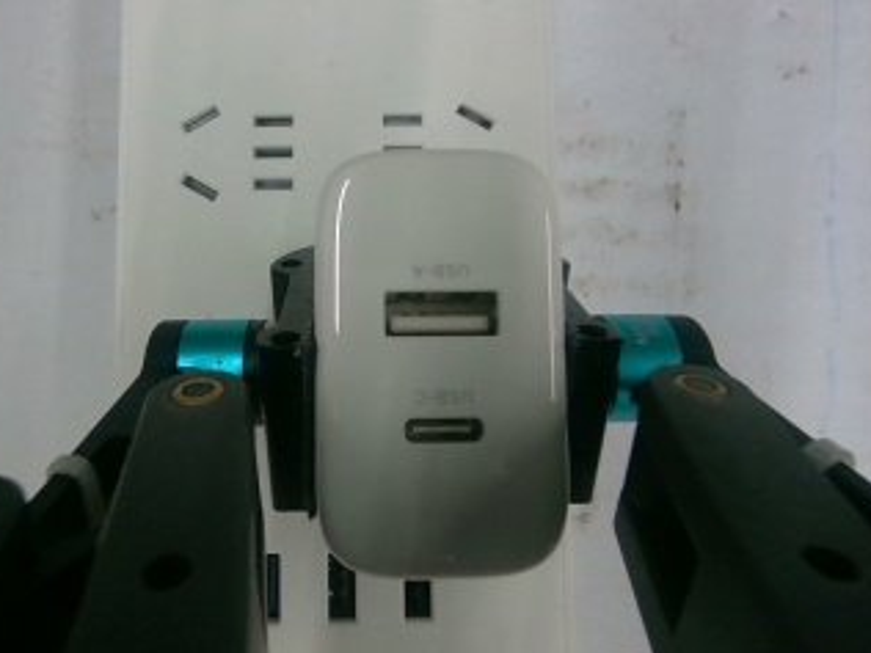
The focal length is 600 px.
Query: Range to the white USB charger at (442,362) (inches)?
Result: 3.1 in
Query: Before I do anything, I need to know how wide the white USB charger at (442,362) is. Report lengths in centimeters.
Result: 3.3 cm
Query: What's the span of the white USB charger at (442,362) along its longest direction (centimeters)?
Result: 5.8 cm
